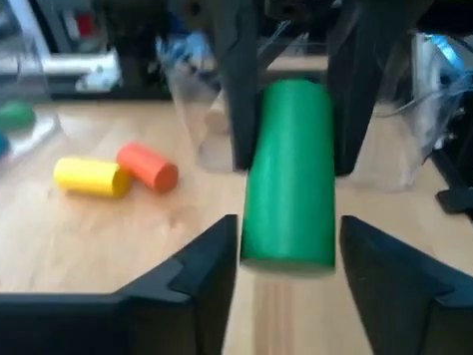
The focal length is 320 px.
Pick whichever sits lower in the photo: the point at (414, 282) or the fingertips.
the point at (414, 282)
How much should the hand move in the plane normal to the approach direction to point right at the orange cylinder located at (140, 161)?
124 millimetres to the left and 34 millimetres down
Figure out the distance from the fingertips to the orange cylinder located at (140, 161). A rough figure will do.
235 millimetres
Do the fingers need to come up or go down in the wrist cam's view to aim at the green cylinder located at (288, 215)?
up
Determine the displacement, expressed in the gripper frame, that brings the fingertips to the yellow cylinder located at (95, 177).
160 millimetres to the left, 43 millimetres down and 179 millimetres forward
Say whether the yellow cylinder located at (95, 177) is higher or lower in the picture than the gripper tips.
higher
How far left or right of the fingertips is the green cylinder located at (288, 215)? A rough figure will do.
2 millimetres to the left
